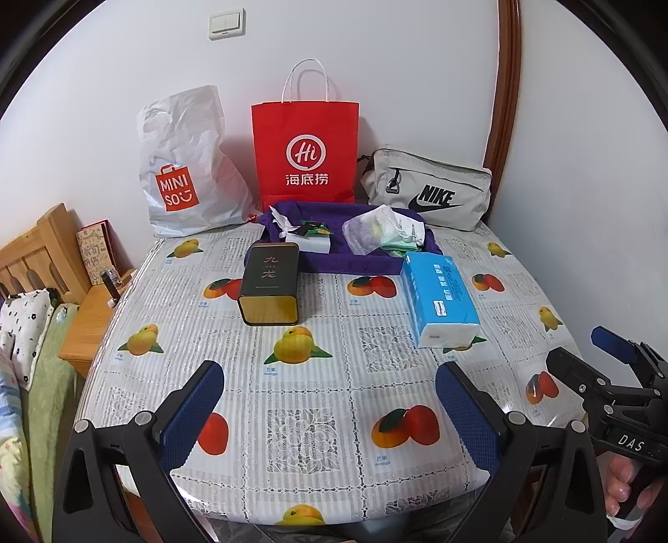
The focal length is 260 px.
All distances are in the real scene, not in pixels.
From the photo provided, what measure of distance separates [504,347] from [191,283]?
551 millimetres

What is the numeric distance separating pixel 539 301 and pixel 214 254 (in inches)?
27.44

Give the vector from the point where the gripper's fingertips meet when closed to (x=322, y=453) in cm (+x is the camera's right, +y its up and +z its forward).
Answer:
(-0.7, -14.2, 10.6)

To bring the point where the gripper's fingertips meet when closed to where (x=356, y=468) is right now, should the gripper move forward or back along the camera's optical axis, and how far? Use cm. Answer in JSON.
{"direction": "forward", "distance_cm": 9.5}

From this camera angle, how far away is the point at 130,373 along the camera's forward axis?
27.6 centimetres

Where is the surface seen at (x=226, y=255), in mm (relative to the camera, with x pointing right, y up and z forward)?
(-206, 69, 478)

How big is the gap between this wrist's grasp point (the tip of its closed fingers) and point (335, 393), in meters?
0.18

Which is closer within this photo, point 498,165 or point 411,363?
point 411,363

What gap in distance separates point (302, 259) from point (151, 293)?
0.965 feet

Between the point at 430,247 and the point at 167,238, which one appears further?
the point at 167,238

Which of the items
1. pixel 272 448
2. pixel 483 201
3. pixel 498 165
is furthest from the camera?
pixel 498 165

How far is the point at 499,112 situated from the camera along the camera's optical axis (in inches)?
20.63

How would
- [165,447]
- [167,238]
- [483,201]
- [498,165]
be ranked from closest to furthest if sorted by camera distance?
1. [165,447]
2. [167,238]
3. [483,201]
4. [498,165]

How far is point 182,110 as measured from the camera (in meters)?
0.32

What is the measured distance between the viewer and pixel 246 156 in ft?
1.92

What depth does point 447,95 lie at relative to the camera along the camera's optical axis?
0.53 m

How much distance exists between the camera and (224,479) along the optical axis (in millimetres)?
203

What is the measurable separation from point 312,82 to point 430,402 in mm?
707

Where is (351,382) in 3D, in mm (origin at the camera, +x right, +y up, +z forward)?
(27, -114, 303)

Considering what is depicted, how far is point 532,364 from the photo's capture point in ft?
1.02

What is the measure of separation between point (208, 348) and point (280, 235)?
10.45 inches

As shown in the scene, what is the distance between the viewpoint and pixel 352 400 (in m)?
0.28

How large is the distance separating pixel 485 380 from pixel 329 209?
47.8cm

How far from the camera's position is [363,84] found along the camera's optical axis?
499 mm

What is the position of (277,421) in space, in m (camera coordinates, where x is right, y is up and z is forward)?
(-0.060, -0.150, 0.261)

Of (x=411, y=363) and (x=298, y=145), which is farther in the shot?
(x=298, y=145)

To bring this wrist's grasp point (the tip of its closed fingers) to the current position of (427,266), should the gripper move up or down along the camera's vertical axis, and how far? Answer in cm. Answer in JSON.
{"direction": "up", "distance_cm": 7.3}
